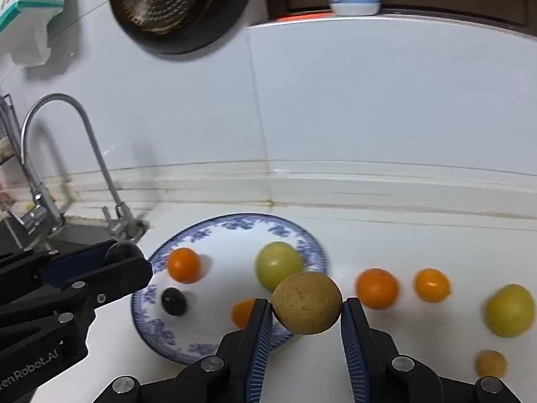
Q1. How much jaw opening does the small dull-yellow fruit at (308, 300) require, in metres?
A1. About 0.028 metres.

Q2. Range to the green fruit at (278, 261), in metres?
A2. About 0.274 metres.

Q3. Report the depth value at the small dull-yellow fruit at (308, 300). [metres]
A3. About 0.112 metres.

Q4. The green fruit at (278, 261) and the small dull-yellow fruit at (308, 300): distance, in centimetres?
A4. About 16.4 centimetres.

